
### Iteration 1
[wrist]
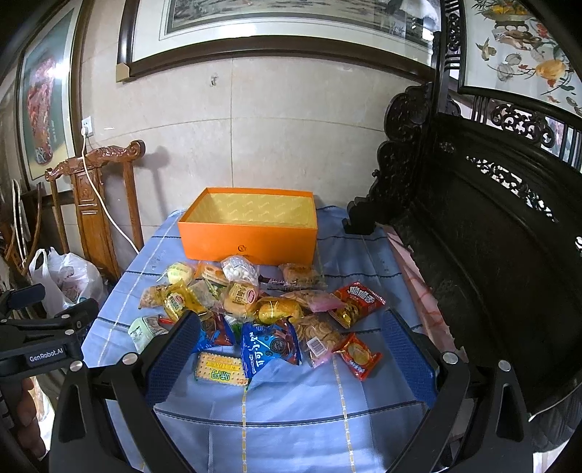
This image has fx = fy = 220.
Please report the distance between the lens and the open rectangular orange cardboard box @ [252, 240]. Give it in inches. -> The open rectangular orange cardboard box @ [252, 240] has a depth from the camera of 19.2 inches.

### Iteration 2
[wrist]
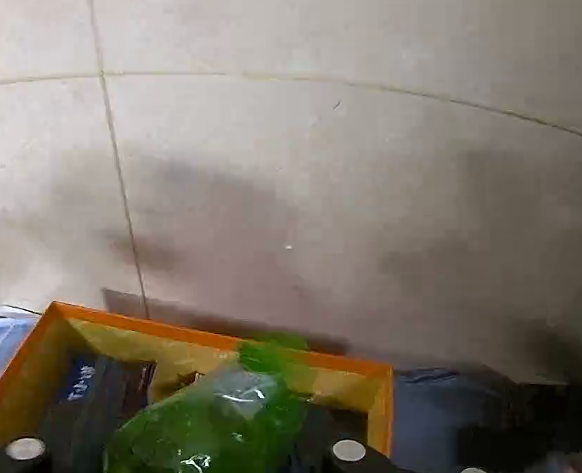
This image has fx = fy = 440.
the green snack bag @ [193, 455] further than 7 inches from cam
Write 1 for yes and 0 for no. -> 0

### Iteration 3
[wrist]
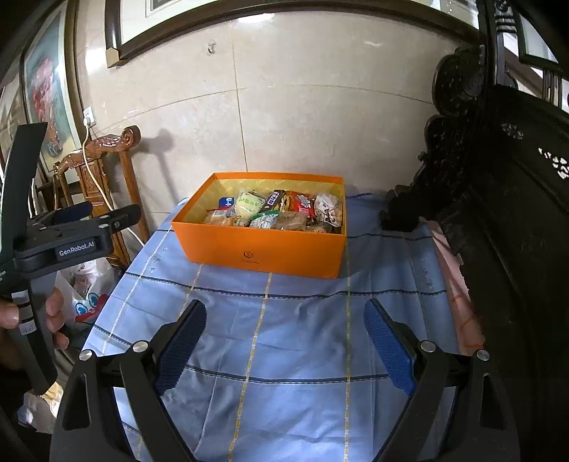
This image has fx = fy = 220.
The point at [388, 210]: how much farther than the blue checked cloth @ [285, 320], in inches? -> Relative to the blue checked cloth @ [285, 320], the point at [388, 210] is further back by 4.4 inches.
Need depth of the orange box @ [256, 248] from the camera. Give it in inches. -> From where the picture was taken, the orange box @ [256, 248] is about 15.2 inches away.
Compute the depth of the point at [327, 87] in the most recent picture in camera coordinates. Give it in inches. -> Relative to the camera, the point at [327, 87] in the most recent picture sits at a depth of 14.7 inches.
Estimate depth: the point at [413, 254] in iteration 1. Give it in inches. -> The camera is separated from the point at [413, 254] in iteration 1 by 20.1 inches.
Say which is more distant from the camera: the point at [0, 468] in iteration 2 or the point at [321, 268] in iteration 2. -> Looking at the point at [0, 468] in iteration 2 and the point at [321, 268] in iteration 2, the one further back is the point at [321, 268] in iteration 2.
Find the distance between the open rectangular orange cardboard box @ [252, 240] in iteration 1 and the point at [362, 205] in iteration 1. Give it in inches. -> The distance of the open rectangular orange cardboard box @ [252, 240] in iteration 1 from the point at [362, 205] in iteration 1 is about 13.4 inches.
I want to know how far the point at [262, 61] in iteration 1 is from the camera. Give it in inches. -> The point at [262, 61] in iteration 1 is at a depth of 17.7 inches.
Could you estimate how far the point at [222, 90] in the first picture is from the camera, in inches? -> The photo places the point at [222, 90] in the first picture at a depth of 19.8 inches.
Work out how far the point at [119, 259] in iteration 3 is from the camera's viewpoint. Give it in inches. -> Seen from the camera, the point at [119, 259] in iteration 3 lies at a depth of 26.7 inches.
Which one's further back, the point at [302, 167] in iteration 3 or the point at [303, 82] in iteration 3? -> Out of the point at [302, 167] in iteration 3 and the point at [303, 82] in iteration 3, the one further from the camera is the point at [302, 167] in iteration 3.
